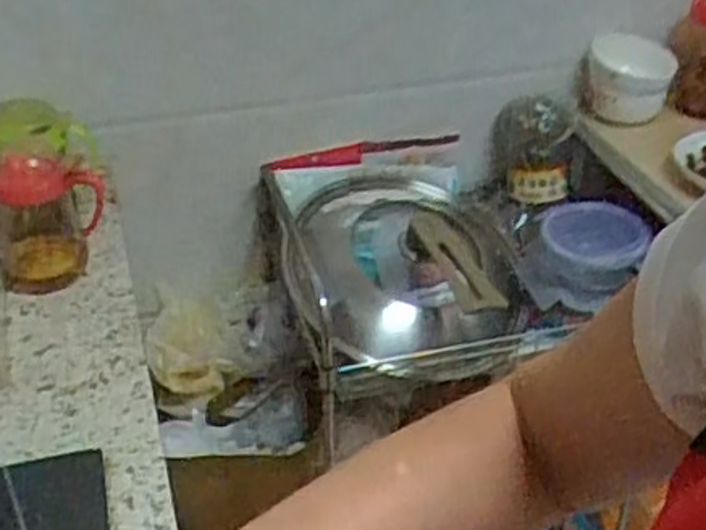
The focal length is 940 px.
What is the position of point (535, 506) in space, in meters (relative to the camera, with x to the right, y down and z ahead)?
(0.085, 0.113, 0.442)

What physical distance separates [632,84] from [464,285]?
0.367 metres

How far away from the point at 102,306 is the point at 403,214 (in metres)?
0.434

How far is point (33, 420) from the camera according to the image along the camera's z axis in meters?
0.856

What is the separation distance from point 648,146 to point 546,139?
140 millimetres

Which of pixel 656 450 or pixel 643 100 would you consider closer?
pixel 656 450

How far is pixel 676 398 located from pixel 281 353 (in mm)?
894

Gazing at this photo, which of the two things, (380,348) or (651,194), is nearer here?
(380,348)

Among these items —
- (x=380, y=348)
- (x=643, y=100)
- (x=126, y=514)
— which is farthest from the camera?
(x=643, y=100)

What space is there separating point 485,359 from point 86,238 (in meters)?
0.478

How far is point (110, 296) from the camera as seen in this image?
1.008m

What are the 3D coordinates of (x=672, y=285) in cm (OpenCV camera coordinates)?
(11.3, 0.7, 33.4)

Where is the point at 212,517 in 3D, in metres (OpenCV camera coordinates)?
(-0.165, 0.297, 1.108)

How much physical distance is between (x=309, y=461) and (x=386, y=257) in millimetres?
292

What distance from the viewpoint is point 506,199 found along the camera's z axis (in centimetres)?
133.4

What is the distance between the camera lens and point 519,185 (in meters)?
1.321

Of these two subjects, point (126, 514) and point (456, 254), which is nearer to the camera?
point (126, 514)

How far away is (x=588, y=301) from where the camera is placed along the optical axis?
3.762 feet

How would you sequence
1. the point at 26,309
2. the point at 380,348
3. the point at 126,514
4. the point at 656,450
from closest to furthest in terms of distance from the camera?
1. the point at 656,450
2. the point at 126,514
3. the point at 26,309
4. the point at 380,348

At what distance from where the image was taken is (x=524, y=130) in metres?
1.296

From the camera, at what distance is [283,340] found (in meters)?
1.187

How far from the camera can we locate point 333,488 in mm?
416

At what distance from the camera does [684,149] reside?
1183mm
